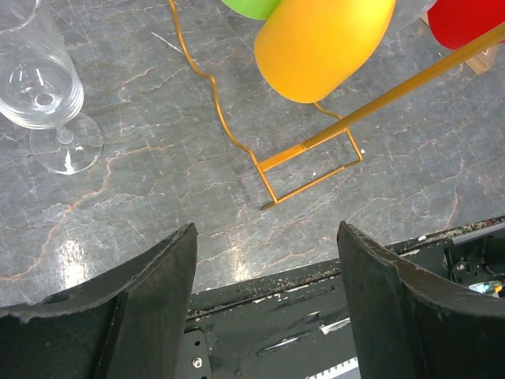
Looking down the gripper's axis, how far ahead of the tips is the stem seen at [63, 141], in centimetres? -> 20.2 centimetres.
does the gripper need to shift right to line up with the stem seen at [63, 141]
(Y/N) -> N
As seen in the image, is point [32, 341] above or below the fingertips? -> Below.
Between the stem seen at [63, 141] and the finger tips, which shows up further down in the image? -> The finger tips.
